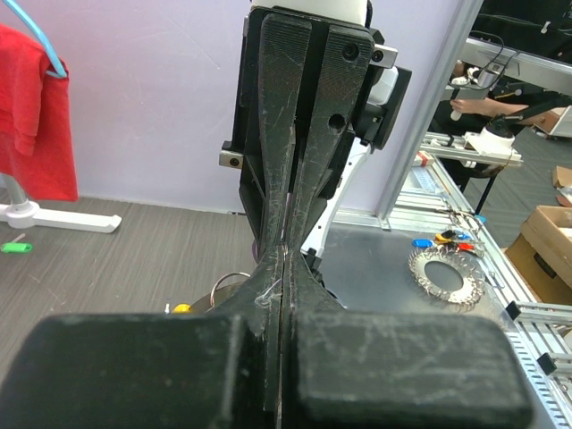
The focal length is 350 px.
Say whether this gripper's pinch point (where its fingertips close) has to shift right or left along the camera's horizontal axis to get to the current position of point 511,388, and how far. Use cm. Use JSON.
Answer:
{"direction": "right", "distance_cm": 2.3}

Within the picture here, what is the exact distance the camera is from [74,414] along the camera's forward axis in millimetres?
30

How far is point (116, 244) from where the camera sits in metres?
0.68

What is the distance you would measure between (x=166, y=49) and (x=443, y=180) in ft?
2.87

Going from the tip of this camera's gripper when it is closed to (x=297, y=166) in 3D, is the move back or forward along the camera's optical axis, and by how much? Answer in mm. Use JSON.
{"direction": "forward", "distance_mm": 25}

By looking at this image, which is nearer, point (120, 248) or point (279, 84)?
point (279, 84)

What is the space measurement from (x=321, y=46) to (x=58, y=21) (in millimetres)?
665

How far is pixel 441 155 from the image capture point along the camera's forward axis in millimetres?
1250

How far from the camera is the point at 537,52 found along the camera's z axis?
0.79 meters

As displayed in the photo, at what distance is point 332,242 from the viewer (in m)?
0.79

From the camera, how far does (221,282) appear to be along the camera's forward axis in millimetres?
650

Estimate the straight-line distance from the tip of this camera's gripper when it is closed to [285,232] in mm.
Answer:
15

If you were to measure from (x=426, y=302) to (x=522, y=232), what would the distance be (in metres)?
0.61

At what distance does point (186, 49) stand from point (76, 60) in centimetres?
20.9

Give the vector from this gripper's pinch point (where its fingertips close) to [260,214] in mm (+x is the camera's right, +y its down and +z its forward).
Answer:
(-12, -18, 42)

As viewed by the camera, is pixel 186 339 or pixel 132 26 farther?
pixel 132 26

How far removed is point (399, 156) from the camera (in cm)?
79.5

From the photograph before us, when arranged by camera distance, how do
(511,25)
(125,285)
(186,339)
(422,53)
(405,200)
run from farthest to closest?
(405,200), (511,25), (422,53), (125,285), (186,339)

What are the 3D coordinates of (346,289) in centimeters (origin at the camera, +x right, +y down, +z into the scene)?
(11.9, 14.4, 69.0)

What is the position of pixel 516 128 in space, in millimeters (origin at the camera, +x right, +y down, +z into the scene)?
(851, -324, 1282)

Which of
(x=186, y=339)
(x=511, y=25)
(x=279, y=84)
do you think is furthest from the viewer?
(x=511, y=25)

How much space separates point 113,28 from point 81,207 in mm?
367

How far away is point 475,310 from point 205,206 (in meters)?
0.64

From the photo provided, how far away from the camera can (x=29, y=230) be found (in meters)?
0.67

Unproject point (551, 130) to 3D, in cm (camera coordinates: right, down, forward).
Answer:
(311.4, -99.6, 405.6)

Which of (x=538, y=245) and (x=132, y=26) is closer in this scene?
(x=132, y=26)

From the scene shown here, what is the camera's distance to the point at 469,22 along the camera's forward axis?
2.008 ft
